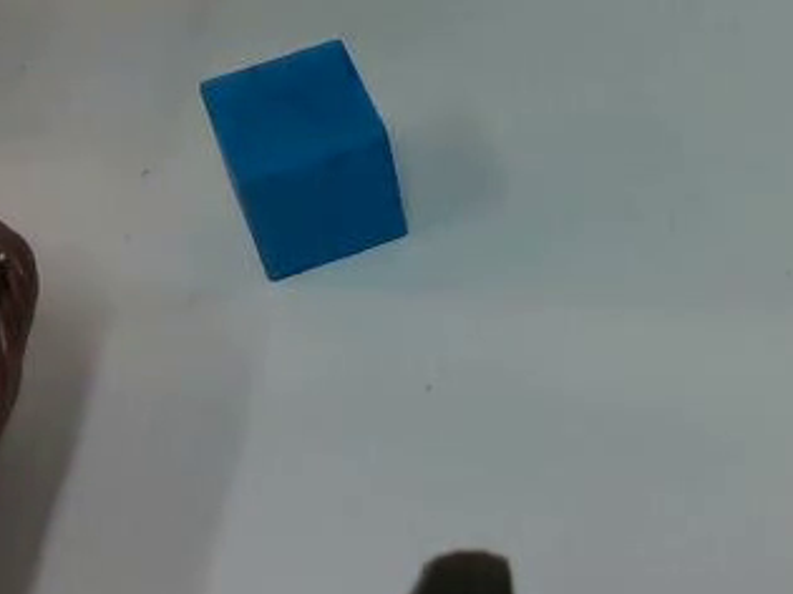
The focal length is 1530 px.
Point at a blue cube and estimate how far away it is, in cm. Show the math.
Location: (300, 132)
Endpoints: (275, 61), (342, 254)
Span in the image = sqrt((342 - 275)**2 + (254 - 61)**2) = 204 px
Real span ~ 6.6 cm
Depth = focal length * real span / span in the image = 1530 * 6.6 / 204 = 49.5 cm
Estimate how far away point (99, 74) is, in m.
0.571
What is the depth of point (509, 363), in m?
0.478
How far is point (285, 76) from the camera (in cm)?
49.7
